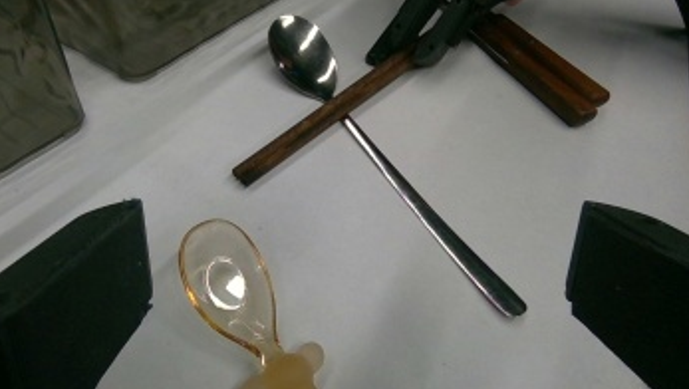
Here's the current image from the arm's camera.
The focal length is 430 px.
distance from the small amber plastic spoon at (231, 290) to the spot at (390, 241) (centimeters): 6.5
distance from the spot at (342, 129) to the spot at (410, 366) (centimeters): 11.3
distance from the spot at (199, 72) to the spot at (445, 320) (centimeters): 16.8
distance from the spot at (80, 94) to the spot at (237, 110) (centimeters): 7.4
